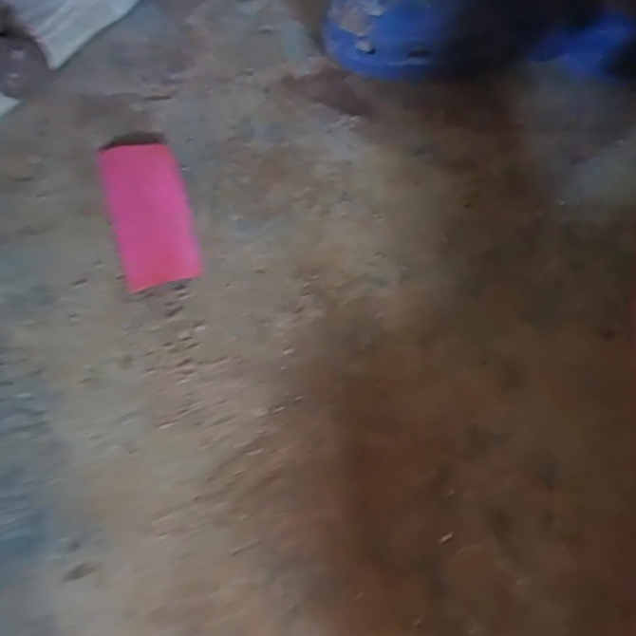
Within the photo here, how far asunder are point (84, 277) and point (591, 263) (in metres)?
0.309

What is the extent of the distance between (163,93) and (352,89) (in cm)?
13.4

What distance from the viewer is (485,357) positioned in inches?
13.96

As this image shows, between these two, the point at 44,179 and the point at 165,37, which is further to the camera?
the point at 165,37

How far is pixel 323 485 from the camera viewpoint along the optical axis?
1.042ft

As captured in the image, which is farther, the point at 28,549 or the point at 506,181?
the point at 506,181

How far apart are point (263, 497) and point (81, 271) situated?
17.0 centimetres

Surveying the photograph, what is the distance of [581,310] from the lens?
373 millimetres

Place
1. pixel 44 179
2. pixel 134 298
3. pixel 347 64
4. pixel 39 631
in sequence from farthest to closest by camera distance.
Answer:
1. pixel 347 64
2. pixel 44 179
3. pixel 134 298
4. pixel 39 631

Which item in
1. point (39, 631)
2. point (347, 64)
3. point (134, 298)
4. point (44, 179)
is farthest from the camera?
point (347, 64)

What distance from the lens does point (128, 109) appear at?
432 millimetres

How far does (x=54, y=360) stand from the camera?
34.1cm

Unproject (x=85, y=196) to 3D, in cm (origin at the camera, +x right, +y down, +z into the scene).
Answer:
(-14.5, -7.6, 38.7)

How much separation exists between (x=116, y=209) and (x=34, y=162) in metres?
0.071

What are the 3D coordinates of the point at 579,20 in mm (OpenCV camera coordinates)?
(174, -198, 413)

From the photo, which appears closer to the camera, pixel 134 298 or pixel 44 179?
pixel 134 298

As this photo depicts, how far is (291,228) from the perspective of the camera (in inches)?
15.28

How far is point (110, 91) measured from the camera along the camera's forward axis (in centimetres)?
43.6

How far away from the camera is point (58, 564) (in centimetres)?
29.4

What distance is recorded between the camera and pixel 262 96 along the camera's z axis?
1.444ft

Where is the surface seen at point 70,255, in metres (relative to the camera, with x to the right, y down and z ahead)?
(-0.147, -0.037, 0.370)

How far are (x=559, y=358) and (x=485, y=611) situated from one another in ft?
0.476

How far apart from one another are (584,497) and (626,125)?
267 millimetres
